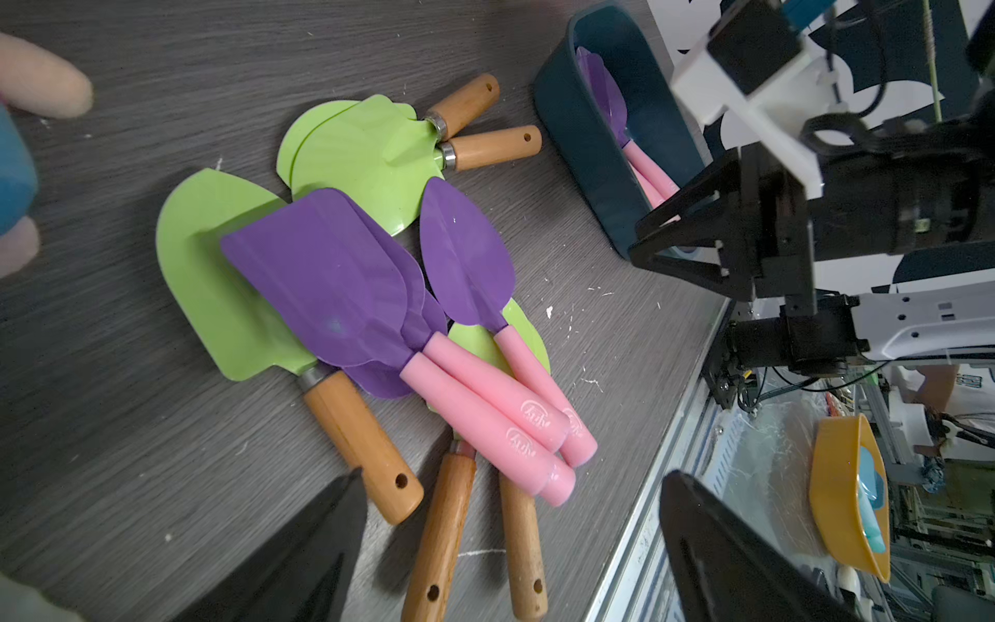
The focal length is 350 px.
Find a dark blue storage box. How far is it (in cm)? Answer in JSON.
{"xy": [602, 29], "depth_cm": 36.1}
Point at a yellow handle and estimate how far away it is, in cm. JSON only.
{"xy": [337, 405], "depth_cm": 17.4}
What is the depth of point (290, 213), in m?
0.17
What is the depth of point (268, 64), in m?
0.20
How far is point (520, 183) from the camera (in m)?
0.31
